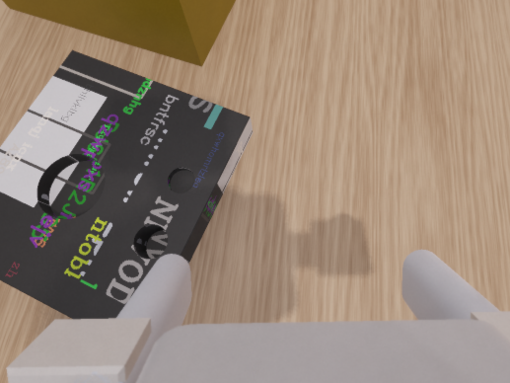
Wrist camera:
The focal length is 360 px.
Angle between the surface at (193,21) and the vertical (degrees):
0 deg
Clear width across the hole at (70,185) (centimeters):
3 centimetres
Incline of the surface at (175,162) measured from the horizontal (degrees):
1 deg
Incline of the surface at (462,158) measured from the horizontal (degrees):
0 deg
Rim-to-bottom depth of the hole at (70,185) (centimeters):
1 centimetre
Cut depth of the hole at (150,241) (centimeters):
2 centimetres
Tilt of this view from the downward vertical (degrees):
16 deg
